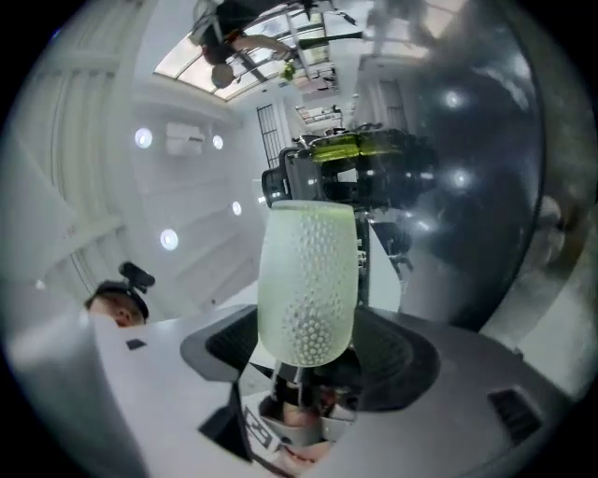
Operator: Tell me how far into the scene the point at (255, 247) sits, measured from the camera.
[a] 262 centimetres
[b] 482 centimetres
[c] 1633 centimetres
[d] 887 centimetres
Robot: b
